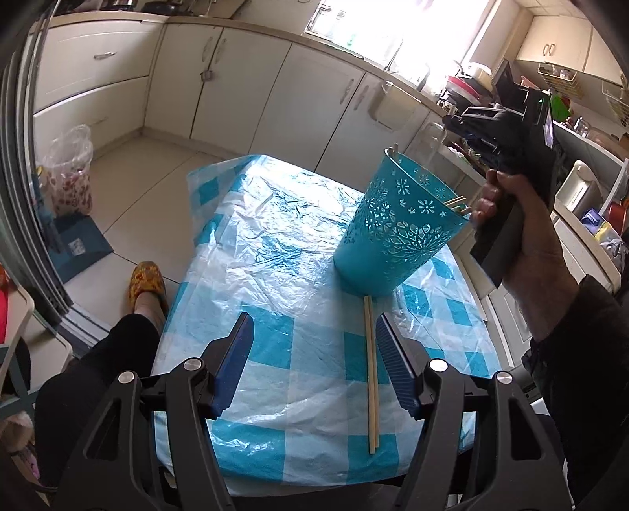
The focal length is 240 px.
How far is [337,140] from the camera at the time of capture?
3.642 ft

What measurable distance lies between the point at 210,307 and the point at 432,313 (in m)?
0.313

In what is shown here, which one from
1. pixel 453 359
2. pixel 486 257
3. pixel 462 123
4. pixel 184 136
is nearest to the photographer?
pixel 486 257

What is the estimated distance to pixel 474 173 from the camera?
2.841ft

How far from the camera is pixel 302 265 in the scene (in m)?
0.292

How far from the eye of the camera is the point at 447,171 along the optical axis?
1.094 metres

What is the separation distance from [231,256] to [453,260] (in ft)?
1.588

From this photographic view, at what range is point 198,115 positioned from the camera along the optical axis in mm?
1035

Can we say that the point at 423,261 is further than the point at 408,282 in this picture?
No

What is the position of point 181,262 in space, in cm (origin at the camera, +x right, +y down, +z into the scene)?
(-42.7, 2.4, 70.4)

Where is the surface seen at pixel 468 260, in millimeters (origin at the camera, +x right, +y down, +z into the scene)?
(712, 24, 944)

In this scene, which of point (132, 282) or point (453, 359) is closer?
point (453, 359)

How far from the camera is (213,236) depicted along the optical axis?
0.258 m

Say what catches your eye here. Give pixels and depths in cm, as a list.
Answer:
- table (317, 386): 19.0 cm
- checked tablecloth (299, 252): 30.7 cm
- turquoise cutout holder (393, 232): 24.0 cm

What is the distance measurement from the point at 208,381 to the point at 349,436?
0.160 metres

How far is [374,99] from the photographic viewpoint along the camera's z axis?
93.2 cm

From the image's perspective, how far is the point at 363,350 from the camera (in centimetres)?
24.1

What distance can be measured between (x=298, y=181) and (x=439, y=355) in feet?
1.224
